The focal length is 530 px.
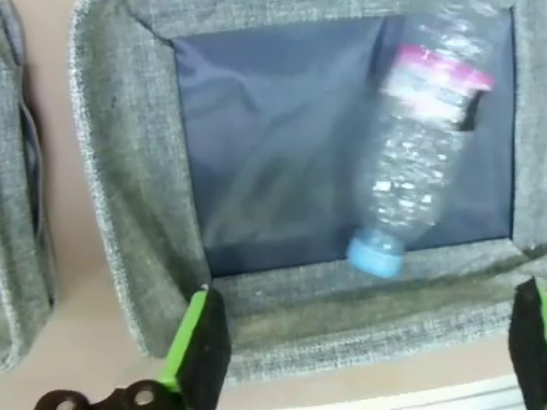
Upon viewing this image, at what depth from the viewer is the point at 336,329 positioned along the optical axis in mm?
313

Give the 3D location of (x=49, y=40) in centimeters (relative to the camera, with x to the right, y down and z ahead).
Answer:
(-14.3, -10.0, 30.6)

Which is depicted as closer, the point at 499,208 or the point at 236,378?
the point at 236,378

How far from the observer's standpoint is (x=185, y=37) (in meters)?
0.30

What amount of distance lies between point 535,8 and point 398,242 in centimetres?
17.5

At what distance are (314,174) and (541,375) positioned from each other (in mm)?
237

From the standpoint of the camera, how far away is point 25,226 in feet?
1.00

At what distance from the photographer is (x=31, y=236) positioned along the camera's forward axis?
314 mm

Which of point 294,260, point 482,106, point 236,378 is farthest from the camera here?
point 294,260

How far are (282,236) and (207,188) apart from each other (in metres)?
0.06

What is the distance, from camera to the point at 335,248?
0.35 metres

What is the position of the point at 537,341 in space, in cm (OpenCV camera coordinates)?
(6.1, 3.3, 11.2)

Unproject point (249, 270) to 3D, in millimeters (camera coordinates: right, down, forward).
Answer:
(-16, 43, 351)

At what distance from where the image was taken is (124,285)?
26.4cm

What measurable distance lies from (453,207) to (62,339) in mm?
298

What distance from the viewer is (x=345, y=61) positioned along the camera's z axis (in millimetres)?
308

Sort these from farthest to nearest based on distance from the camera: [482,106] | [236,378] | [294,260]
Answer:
1. [294,260]
2. [482,106]
3. [236,378]

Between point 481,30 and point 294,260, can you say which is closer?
point 481,30

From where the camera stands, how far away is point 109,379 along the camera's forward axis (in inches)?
15.23

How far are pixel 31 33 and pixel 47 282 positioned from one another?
16.3cm

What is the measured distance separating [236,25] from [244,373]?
19.9cm

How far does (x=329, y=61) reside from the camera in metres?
0.31

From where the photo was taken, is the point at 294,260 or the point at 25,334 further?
the point at 294,260
